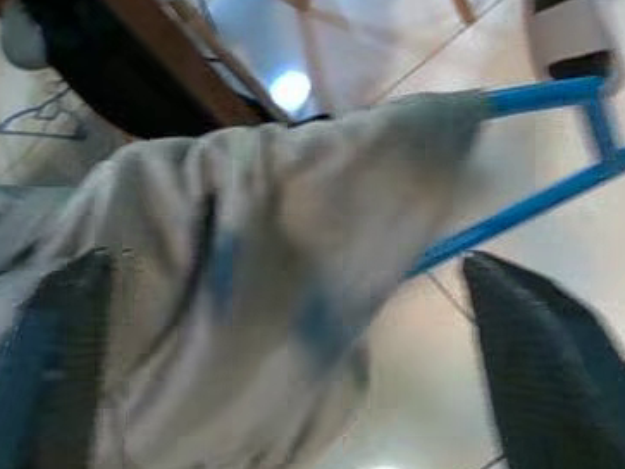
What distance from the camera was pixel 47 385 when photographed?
7.8 cm

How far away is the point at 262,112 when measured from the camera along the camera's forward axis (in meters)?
1.087

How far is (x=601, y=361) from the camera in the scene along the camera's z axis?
3.50 inches

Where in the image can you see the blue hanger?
(577, 147)

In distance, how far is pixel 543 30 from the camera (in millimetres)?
959

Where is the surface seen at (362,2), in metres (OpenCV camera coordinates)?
(0.086, -0.408, 1.203)

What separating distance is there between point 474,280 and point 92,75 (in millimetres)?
915

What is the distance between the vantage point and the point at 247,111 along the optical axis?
33.57 inches

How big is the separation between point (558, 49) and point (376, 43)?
12.17 inches

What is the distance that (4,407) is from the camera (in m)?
0.074

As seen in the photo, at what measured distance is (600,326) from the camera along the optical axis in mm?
96

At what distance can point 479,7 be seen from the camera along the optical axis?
1.099 m

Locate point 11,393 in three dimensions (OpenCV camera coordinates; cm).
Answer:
(-3.4, 1.8, 7.6)
